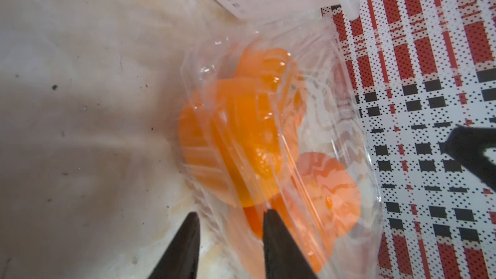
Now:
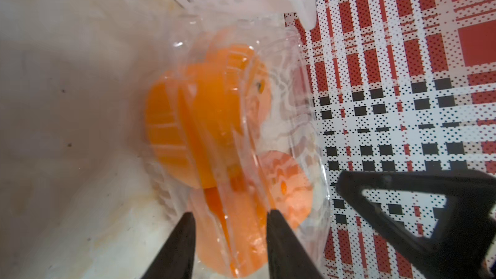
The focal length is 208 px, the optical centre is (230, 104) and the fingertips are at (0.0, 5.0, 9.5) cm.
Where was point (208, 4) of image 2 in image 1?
[252, 6]
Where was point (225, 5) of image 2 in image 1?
[268, 4]
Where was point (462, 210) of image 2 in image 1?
out of view
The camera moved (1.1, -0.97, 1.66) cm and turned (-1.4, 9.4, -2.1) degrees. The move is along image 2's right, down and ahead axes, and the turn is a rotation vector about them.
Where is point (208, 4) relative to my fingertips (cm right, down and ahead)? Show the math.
Match in image 1: (252, 6)
Lens distortion: small
With the camera's turn undone = (252, 6) rotated by (1.4, -9.4, 2.1) degrees = (222, 1)
Disparity in x = 222 - 208 = 14 px
Pixels from centre = 222 - 230 = -8 px
Depth = (focal length * move right - pixels from centre * move ahead) / disparity = (208 * 1.1 - (-8) * 1.66) / 14 = (228.8 - (-13.28)) / 14 = 242.08 / 14 = 17.3 cm
Right of the camera: about -1.8 cm
Down from the camera: about -7.8 cm
From the fingertips = (right, down, depth) - fingertips = (-1.8, -7.8, 17.3) - (0.0, 5.0, 9.5) = (-1.8, -12.8, 7.8) cm
Would closing now pinch that exact spot? no
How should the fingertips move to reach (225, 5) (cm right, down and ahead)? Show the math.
Match in image 1: (268, 4)
Lens distortion: small, but non-square pixels can throw off triangulation
Depth by eye: about 16.6 cm
Right of the camera: about -0.4 cm
Down from the camera: about -7.5 cm
From the fingertips = (right, down, depth) - fingertips = (-0.4, -7.5, 16.6) - (0.0, 5.0, 9.5) = (-0.4, -12.5, 7.1) cm
Would closing now pinch that exact spot? no
